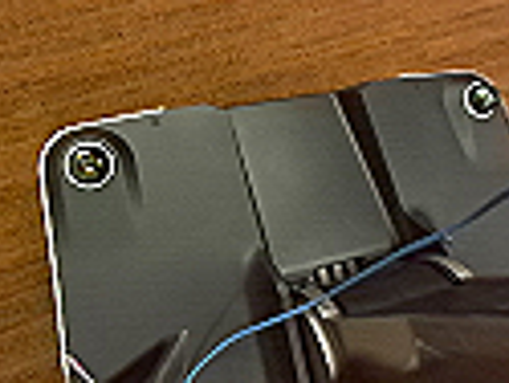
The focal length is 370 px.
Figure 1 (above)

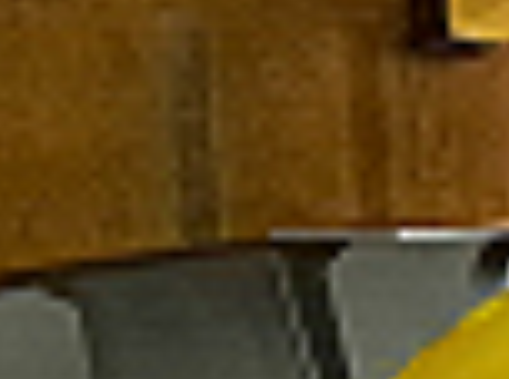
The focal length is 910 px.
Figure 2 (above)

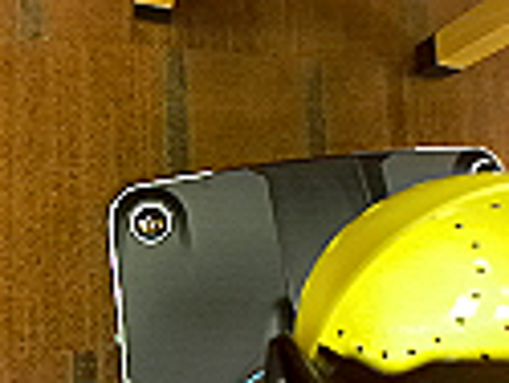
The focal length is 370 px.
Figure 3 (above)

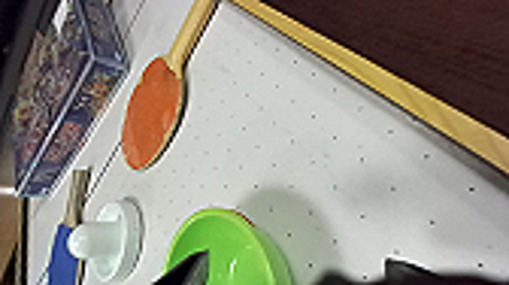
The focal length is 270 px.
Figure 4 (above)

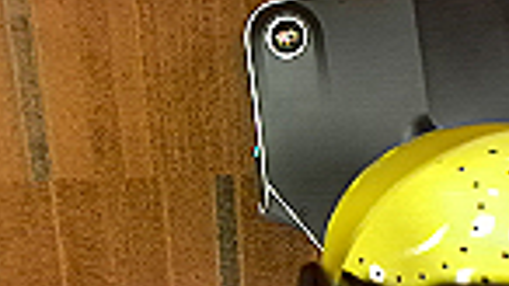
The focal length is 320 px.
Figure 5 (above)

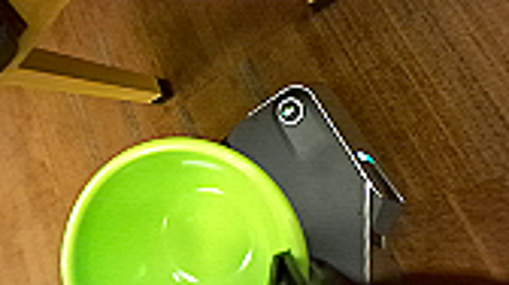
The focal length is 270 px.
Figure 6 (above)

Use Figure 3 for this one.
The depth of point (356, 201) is 60.0 centimeters.
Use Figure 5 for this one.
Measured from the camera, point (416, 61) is 40.2 centimeters away.
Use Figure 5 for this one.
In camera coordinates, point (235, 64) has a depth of 68.4 centimeters.
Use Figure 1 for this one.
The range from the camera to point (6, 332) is 59.2 centimeters.
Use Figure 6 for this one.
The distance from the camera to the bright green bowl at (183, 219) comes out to 16.0 centimeters.
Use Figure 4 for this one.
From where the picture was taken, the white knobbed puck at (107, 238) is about 33.9 centimeters away.
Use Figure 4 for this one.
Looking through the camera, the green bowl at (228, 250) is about 22.1 centimeters away.
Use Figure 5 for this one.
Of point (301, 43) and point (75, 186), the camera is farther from point (75, 186).
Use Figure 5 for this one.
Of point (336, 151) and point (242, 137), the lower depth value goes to point (336, 151).
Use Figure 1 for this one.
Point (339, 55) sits 83.6 centimeters from the camera.
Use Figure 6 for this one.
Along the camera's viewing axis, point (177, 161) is 14.6 centimeters out.
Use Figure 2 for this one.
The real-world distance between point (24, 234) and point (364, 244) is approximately 33.6 centimeters.
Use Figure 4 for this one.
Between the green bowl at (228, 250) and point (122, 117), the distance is 34.3 centimeters.
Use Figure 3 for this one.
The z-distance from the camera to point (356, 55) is 92.9 centimeters.
